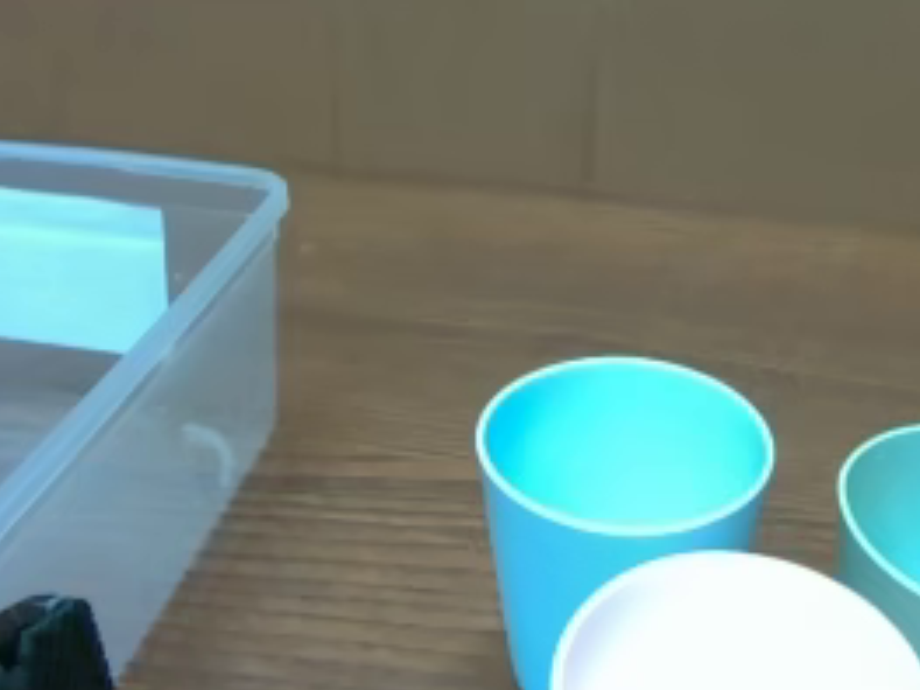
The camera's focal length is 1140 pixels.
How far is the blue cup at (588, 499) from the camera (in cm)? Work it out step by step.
Actual size ≈ 8.1 cm
Endpoints: (497, 579), (721, 383)
Size in the image = sqrt((721 - 497)^2 + (579 - 383)^2) = 298 px
Distance from the camera = focal length * actual size / size in the image = 1140 * 8.1 / 298 = 31.0 cm
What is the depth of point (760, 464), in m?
0.295
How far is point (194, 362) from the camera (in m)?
0.322
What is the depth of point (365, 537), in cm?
38.0
